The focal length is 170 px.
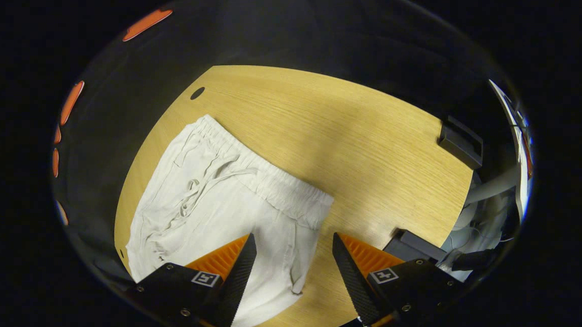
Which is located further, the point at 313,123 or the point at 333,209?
the point at 313,123

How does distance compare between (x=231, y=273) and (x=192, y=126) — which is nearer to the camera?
(x=231, y=273)

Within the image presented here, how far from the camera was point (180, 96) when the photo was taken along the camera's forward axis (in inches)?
17.02

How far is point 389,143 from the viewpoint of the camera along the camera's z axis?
0.593 feet

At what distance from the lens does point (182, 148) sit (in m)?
0.26

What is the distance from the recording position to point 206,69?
0.47m

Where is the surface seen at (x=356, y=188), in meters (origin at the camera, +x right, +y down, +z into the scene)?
(0.073, 0.031, 0.169)

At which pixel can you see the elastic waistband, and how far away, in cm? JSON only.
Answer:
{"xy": [273, 182], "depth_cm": 18.3}

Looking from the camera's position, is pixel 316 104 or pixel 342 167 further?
pixel 316 104

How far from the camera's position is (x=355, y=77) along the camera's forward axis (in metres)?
0.65

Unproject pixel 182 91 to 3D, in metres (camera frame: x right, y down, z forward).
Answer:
(-0.398, -0.306, 0.441)

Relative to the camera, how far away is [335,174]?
0.18 m

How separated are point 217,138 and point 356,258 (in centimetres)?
25.8

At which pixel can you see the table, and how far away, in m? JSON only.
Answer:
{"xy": [359, 134], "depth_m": 0.198}

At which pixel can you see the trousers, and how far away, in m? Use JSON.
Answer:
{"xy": [207, 215], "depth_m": 0.186}

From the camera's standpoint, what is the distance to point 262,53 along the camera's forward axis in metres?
0.51

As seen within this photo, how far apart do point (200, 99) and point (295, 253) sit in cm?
45.1

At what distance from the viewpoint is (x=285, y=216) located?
6.16 inches

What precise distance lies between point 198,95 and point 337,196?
1.526 ft

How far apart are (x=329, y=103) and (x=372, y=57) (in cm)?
55.7

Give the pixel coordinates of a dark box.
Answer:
(460, 142)
